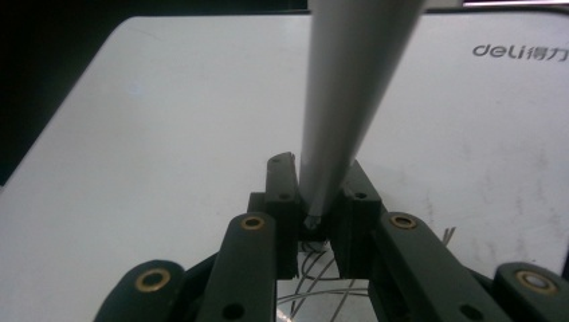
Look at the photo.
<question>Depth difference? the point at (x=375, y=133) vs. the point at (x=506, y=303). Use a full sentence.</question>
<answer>The camera's distance to the point at (x=375, y=133) is greater than its distance to the point at (x=506, y=303) by 7.2 centimetres.</answer>
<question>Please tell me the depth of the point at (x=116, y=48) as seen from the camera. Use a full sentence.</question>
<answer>The distance between the lens and the point at (x=116, y=48) is 29.7 centimetres.</answer>
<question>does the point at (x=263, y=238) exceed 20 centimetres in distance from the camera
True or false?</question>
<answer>False.</answer>
